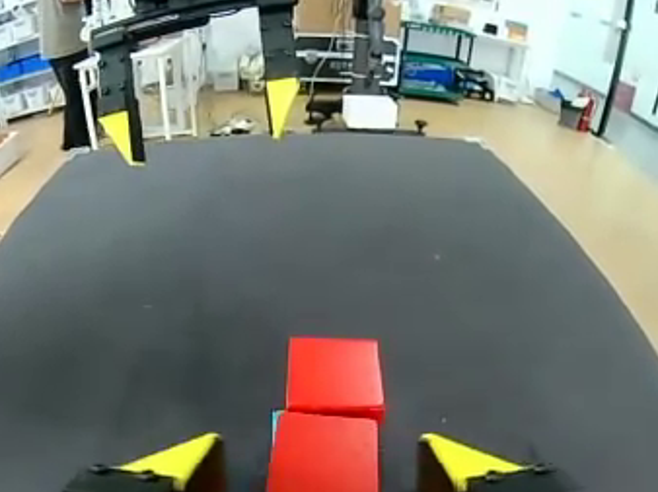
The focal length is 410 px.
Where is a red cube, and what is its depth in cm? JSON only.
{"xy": [333, 374], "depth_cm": 12.9}
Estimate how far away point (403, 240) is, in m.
0.398
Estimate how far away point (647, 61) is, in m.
2.689
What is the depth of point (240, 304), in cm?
32.0
